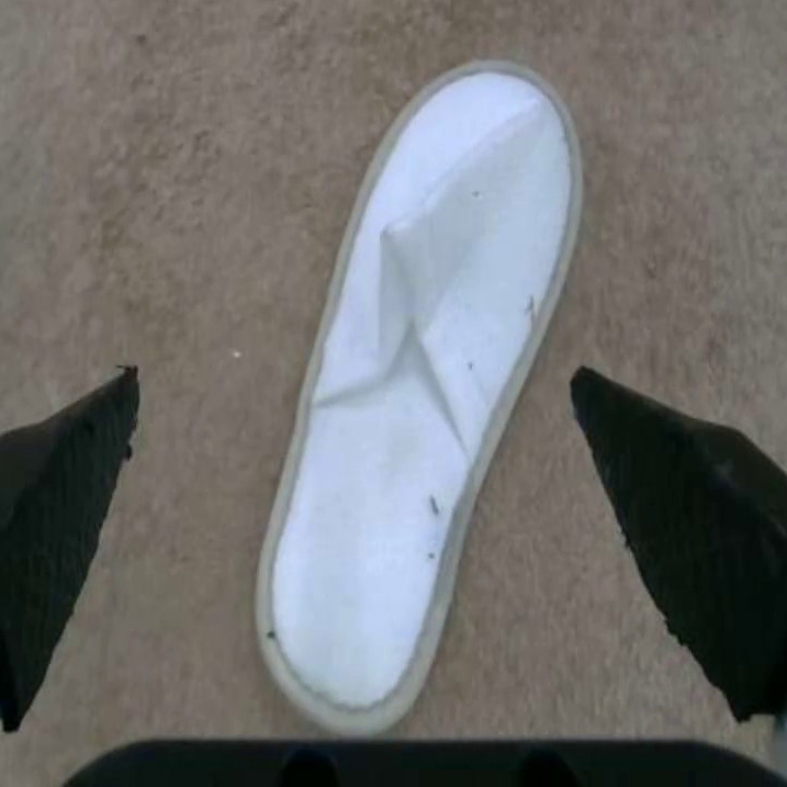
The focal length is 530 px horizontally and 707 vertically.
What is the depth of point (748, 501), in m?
0.08
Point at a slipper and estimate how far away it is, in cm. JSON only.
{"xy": [424, 404], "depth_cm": 24.1}
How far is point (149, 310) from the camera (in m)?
0.29
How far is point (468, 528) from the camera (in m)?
0.25
